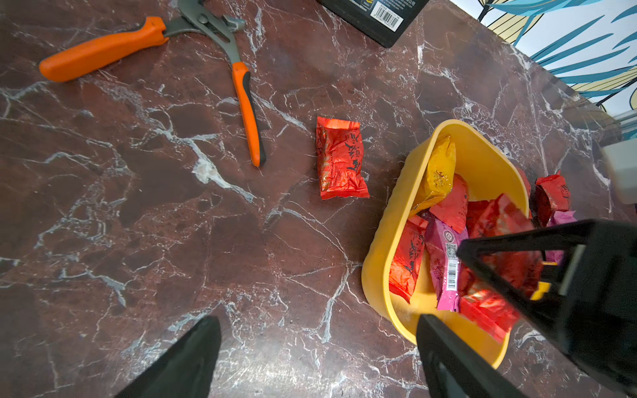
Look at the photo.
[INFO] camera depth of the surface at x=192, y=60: 24.5 cm
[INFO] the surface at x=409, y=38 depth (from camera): 37.3 cm
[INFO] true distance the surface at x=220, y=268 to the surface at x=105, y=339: 9.5 cm
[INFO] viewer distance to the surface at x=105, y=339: 17.9 cm
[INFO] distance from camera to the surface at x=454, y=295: 25.7 cm
